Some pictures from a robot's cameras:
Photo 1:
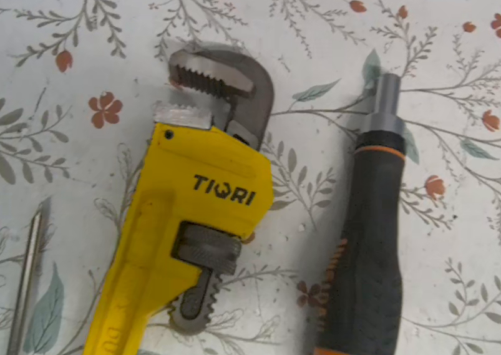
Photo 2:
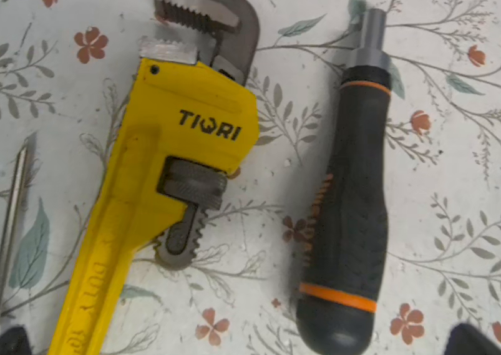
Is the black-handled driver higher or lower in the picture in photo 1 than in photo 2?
lower
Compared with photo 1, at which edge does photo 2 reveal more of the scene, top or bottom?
bottom
